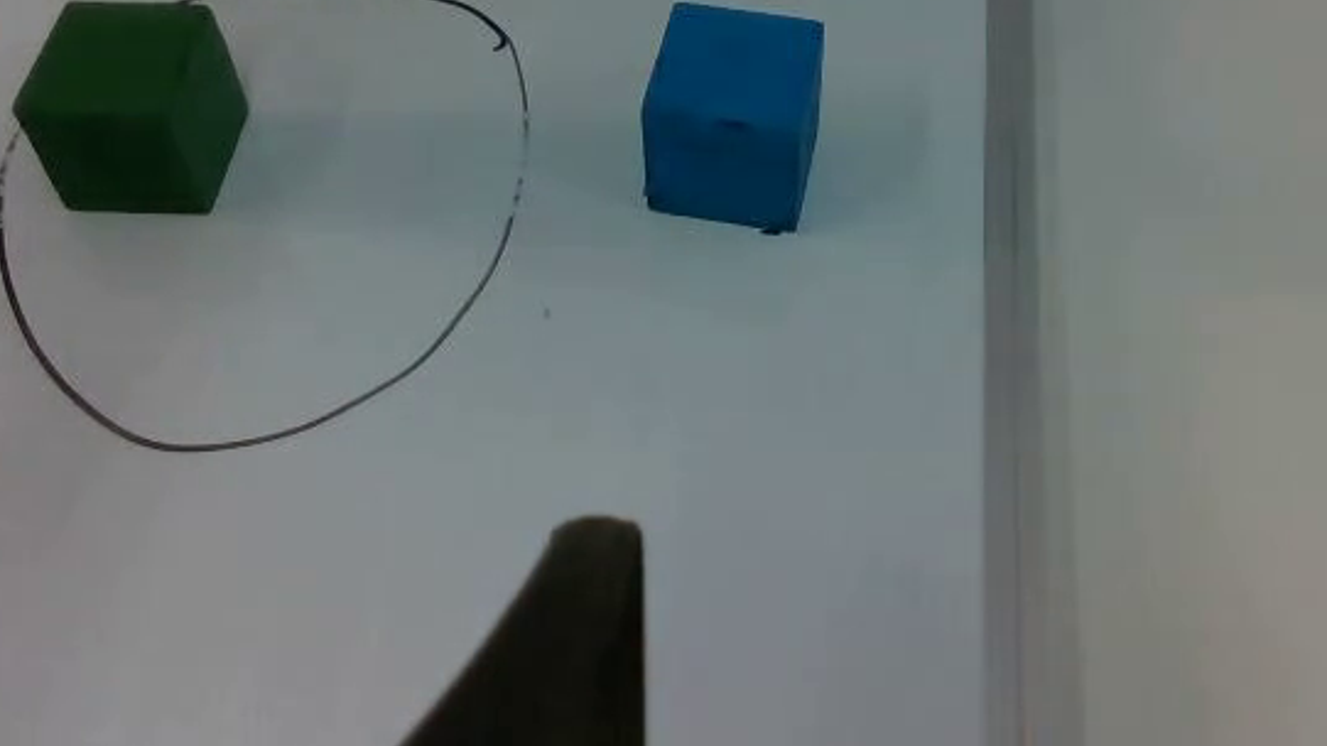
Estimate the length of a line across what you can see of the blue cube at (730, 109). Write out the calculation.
Actual size ≈ 6.7 cm
Edges: (715, 218), (745, 10)
Apparent size = √((745 - 715)² + (218 - 10)²) = 210 px
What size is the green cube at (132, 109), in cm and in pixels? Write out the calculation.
Actual size ≈ 7.6 cm
Edges: (13, 109), (246, 109)
Apparent size = 246 - 13 = 233 px
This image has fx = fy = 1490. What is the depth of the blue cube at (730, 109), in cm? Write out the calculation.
Depth = focal length × actual size / apparent size = 1490 × 6.7 / 210 = 47.5 cm
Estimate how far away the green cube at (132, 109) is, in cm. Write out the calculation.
Depth = focal length × actual size / apparent size = 1490 × 7.6 / 233 = 48.6 cm
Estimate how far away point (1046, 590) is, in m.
0.397
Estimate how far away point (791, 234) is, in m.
0.481
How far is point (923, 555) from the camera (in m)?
0.403
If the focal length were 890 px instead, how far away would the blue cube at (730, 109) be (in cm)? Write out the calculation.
Depth = focal length × actual size / apparent size = 890 × 6.7 / 210 = 28.4 cm
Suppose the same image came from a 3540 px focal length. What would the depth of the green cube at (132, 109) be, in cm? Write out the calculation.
Depth = focal length × actual size / apparent size = 3540 × 7.6 / 233 = 115.5 cm
